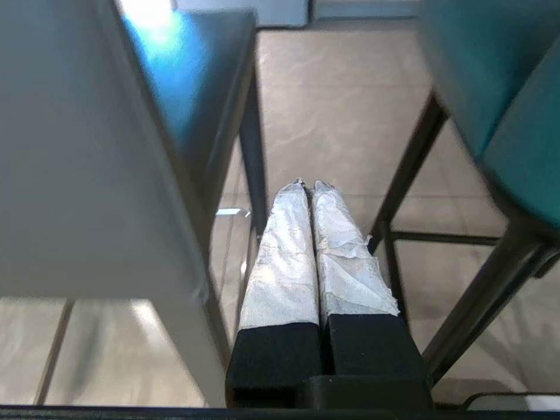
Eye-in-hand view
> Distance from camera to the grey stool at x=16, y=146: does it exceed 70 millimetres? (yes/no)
Yes.
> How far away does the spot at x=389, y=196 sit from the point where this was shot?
717 millimetres.
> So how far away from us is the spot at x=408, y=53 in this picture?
1655 millimetres.
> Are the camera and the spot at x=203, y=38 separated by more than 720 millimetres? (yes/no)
No.
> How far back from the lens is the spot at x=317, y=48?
1711 millimetres.
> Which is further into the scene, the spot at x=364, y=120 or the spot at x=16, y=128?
The spot at x=364, y=120.
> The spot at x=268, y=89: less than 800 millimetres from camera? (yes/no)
No.
